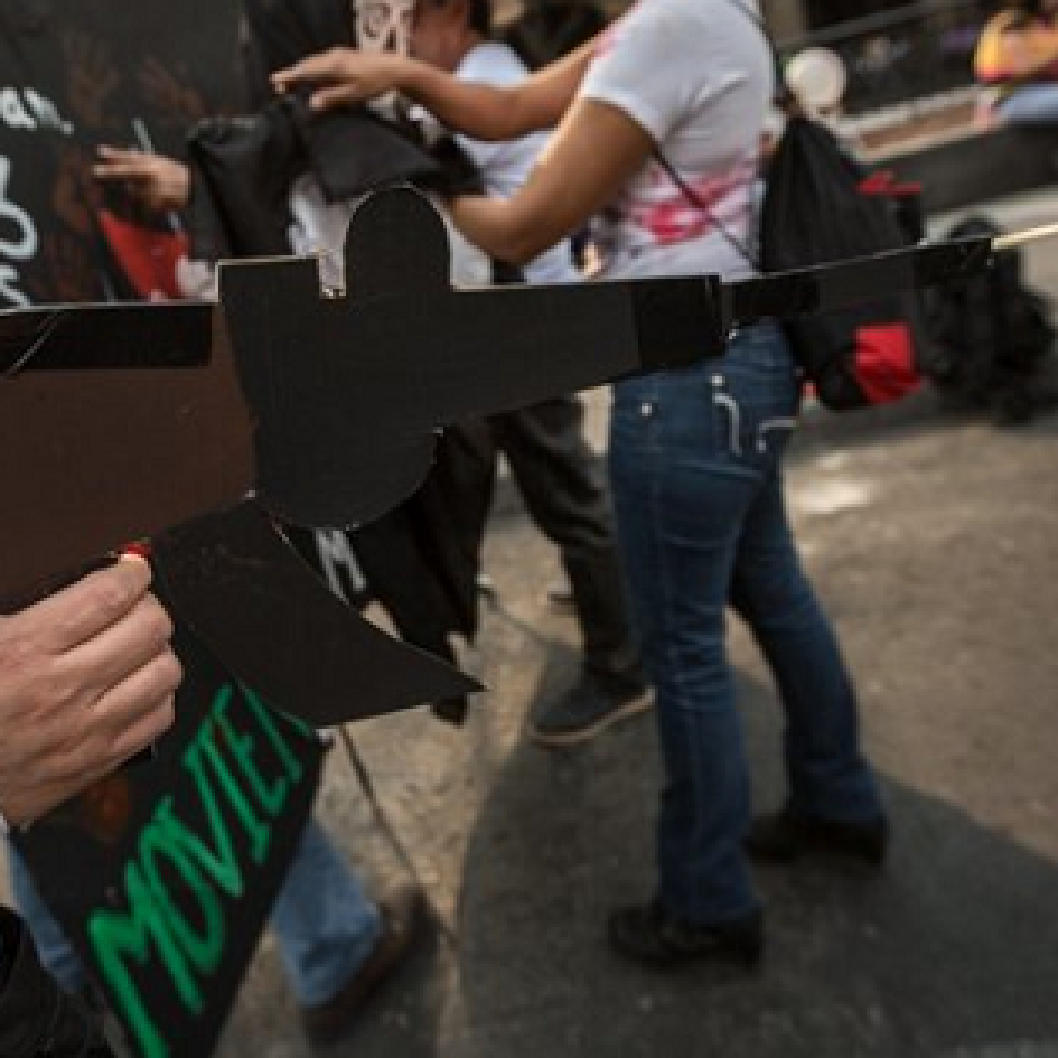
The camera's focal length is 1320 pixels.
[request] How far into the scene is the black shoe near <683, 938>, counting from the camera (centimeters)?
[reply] 208.2 cm
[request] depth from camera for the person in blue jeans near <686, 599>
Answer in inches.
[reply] 75.1 in
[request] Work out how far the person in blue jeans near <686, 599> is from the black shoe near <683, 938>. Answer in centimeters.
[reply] 57.1 cm
